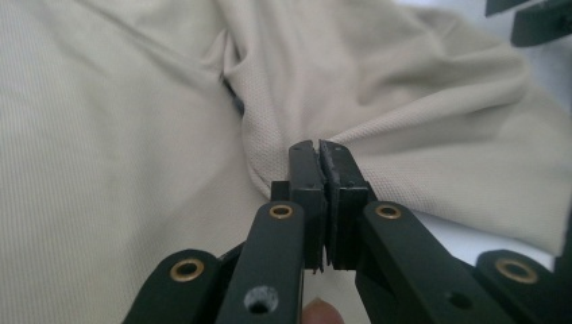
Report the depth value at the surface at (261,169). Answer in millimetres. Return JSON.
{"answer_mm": 131}
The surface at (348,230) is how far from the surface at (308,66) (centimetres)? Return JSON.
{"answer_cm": 12.0}
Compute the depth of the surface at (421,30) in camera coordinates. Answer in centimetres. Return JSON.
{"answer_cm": 19.1}
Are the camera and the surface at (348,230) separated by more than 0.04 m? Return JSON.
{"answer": true}
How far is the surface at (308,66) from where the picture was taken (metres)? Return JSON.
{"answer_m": 0.175}
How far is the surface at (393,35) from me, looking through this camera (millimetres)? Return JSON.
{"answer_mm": 191}
